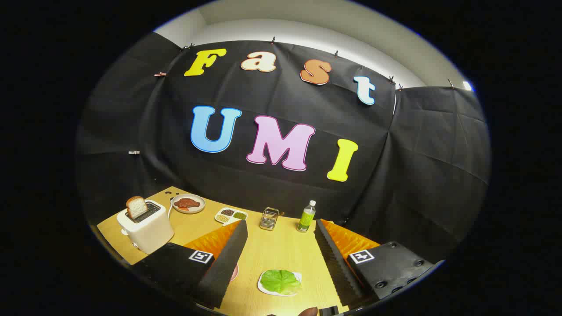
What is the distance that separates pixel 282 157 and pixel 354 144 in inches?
17.75

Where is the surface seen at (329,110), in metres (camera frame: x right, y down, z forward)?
(0.256, -0.353, 0.760)

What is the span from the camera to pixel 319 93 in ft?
2.412

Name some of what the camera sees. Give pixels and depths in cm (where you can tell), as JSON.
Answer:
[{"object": "white toaster", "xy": [147, 228]}, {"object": "worktop", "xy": [281, 245], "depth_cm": 53.2}, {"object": "small white tray", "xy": [261, 289]}]

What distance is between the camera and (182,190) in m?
0.789

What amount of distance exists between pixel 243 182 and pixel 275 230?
1.207 ft

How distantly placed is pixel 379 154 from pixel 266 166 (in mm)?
751

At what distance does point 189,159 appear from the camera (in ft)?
2.529

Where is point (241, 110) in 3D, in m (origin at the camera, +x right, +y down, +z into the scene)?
(-0.246, -0.344, 0.733)

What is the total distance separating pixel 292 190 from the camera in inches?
33.20

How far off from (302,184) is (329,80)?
75.8cm

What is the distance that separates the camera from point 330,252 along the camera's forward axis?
0.086 metres

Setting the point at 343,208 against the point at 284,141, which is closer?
the point at 284,141

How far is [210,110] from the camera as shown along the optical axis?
0.719 meters

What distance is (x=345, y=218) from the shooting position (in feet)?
3.037

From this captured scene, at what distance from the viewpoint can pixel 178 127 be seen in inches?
28.47

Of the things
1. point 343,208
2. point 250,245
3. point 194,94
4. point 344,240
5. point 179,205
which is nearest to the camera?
point 344,240

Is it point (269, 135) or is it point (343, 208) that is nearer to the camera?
point (269, 135)
